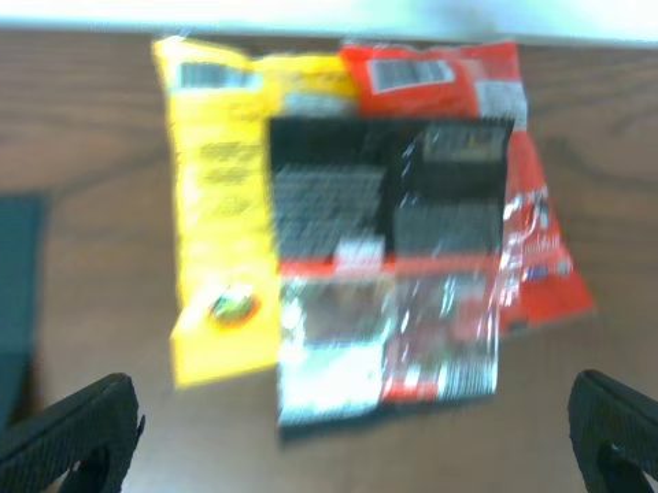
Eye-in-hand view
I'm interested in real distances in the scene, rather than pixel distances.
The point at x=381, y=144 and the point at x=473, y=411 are 6.0 in apart.
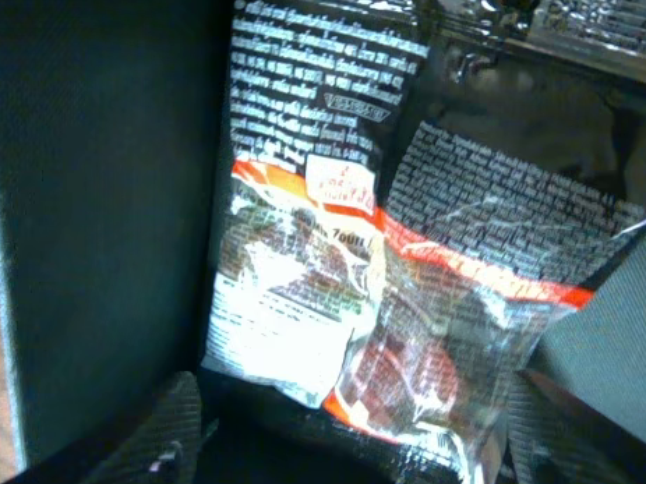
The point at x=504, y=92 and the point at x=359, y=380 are 3.8 in apart.
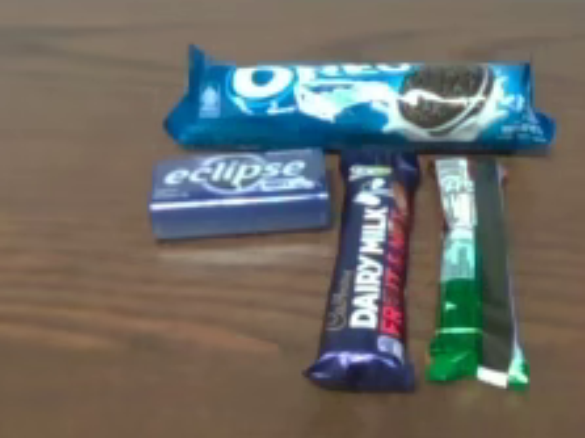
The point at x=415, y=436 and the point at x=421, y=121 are 6.5 in apart.
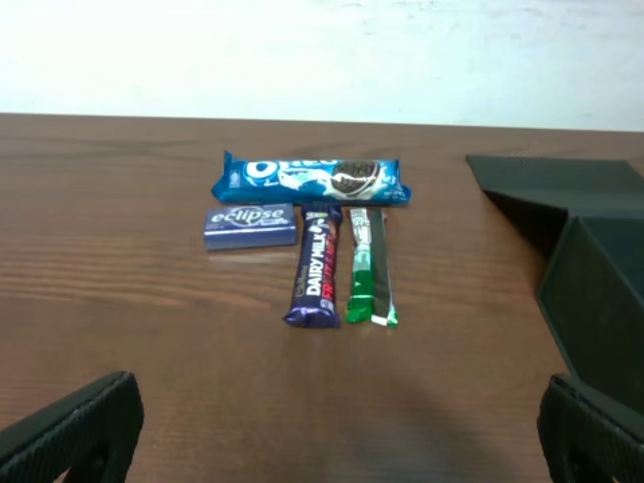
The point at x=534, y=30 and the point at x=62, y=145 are 24.4 in apart.
